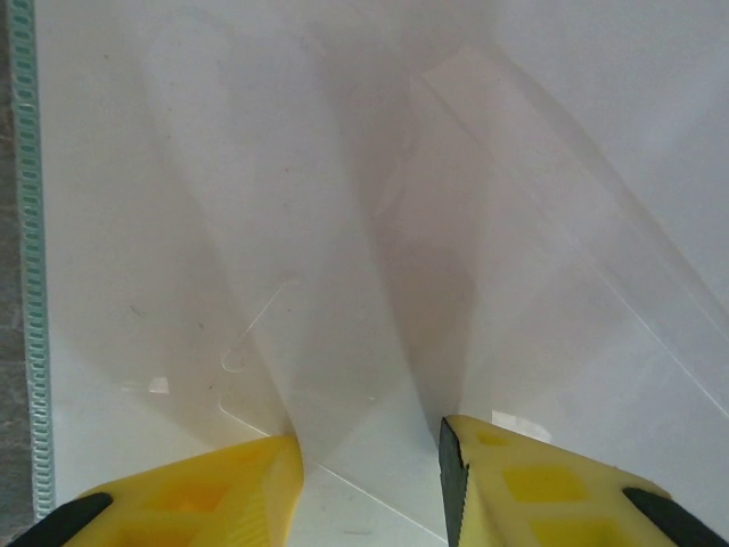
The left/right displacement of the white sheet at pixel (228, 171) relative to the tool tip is 0.9 in left.
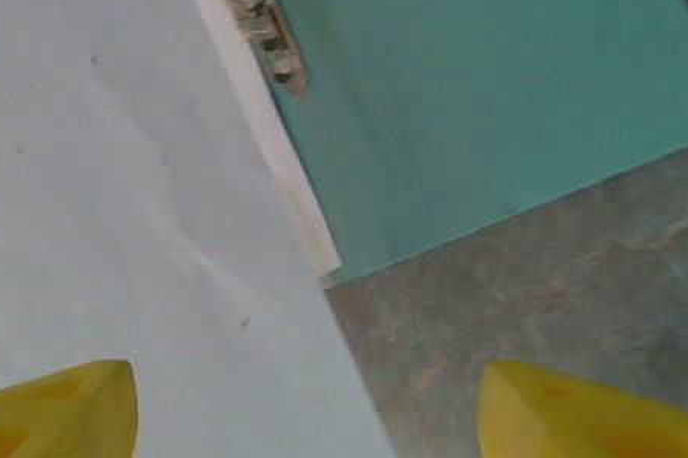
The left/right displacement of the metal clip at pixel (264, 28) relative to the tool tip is 1.0 in left.
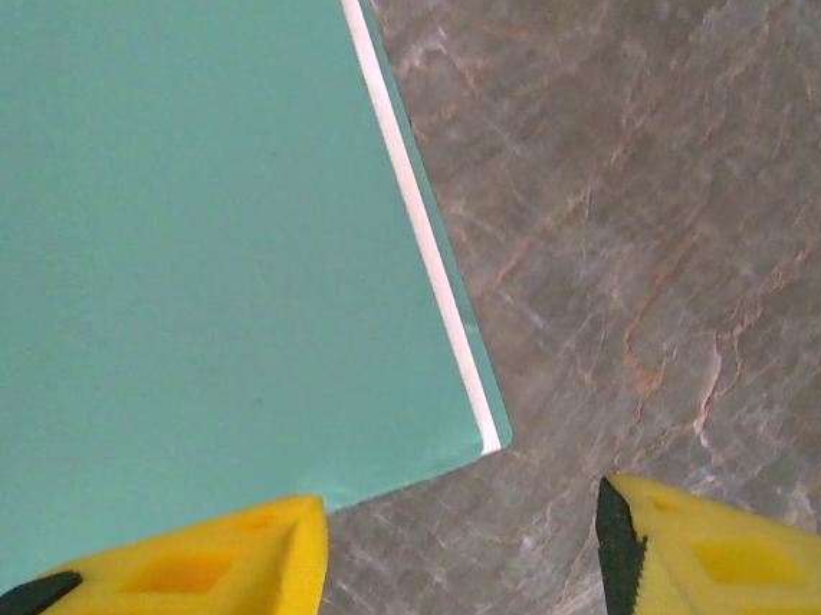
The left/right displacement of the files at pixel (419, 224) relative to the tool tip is 0.7 in left.
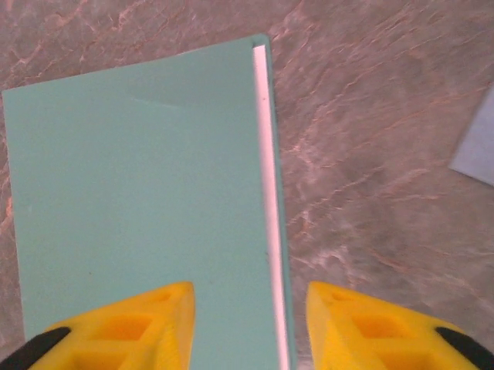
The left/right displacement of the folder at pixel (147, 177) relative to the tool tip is 3.2 in left.
